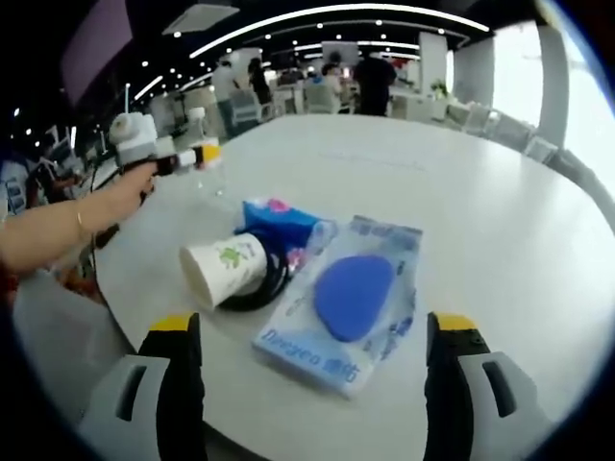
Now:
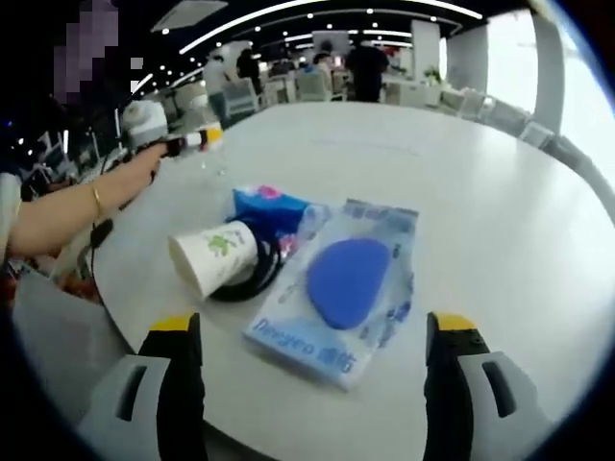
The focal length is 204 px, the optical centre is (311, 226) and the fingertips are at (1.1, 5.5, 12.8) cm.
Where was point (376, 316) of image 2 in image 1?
[379, 330]
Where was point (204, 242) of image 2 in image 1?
[215, 253]
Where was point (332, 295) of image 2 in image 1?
[338, 309]
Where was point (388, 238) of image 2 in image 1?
[393, 255]
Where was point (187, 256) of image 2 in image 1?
[200, 267]
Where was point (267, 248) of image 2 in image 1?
[276, 261]
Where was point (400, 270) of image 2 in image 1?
[403, 286]
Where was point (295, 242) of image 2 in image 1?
[303, 256]
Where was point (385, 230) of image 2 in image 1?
[391, 247]
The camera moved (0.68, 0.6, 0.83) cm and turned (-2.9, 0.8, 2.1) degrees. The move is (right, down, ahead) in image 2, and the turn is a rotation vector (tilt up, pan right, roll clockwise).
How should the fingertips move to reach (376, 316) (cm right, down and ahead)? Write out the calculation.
In image 1: (379, 330)
Lens distortion: too large to triangulate
Depth ≈ 16.1 cm
Right of the camera ≈ 5.7 cm
Down from the camera ≈ 7.9 cm
From the fingertips = (right, down, depth) - fingertips = (5.7, 7.9, 16.1) - (1.1, 5.5, 12.8) = (4.6, 2.4, 3.3) cm
Between the fingers? no
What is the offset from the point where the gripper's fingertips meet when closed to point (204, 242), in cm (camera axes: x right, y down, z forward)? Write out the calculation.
In image 1: (215, 253)
Lens distortion: too large to triangulate
Depth ≈ 17.0 cm
Right of the camera ≈ -9.9 cm
Down from the camera ≈ 1.5 cm
From the fingertips = (right, down, depth) - fingertips = (-9.9, 1.5, 17.0) - (1.1, 5.5, 12.8) = (-11.0, -4.0, 4.2) cm
Between the fingers? no
